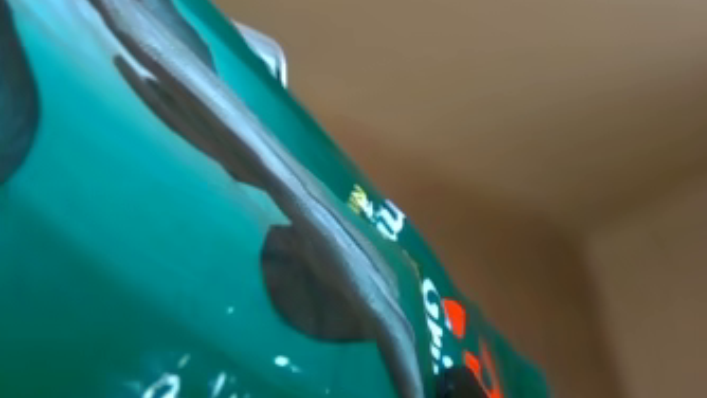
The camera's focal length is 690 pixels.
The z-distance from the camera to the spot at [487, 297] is 88.4 cm.
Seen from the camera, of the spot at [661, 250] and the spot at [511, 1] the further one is the spot at [661, 250].
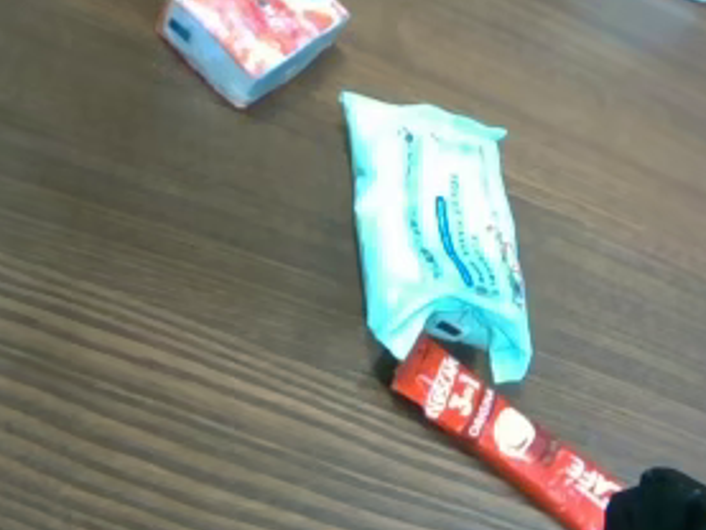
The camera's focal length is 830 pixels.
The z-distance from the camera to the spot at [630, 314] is 41.7 cm.
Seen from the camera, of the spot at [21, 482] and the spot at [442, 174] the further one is the spot at [442, 174].
